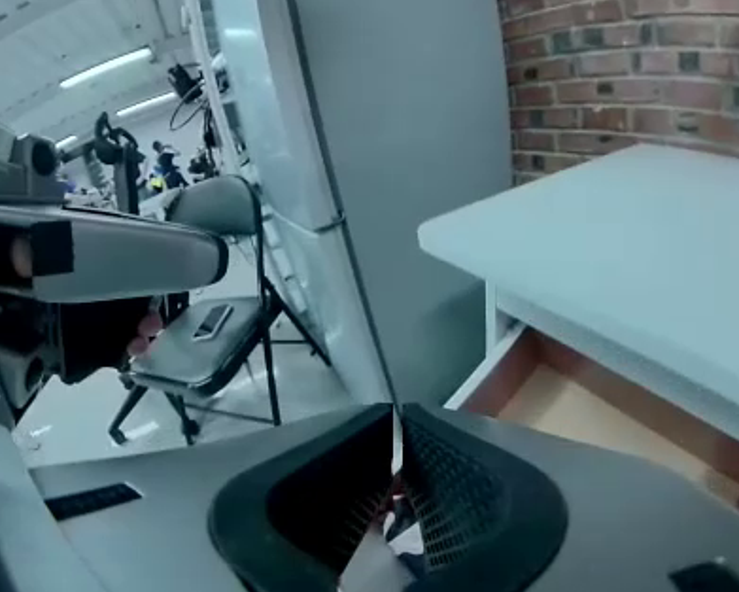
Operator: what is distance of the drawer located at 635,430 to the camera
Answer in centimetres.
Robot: It's 21.7 cm away.
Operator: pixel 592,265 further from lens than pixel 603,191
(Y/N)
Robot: N
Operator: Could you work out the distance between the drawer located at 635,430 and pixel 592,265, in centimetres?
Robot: It comes to 23.7 cm.
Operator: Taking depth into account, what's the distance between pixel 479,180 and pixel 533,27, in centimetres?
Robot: Roughly 40.8 cm in a straight line.
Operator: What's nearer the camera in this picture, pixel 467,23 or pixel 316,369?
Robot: The closer one is pixel 467,23.
